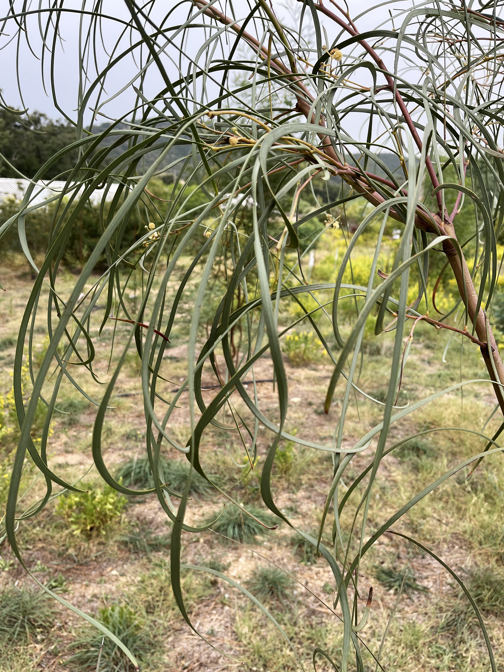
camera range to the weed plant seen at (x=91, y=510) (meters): 2.9
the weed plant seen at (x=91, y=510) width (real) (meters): 0.3
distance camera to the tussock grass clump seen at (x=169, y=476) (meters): 3.3
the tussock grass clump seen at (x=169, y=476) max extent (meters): 0.5
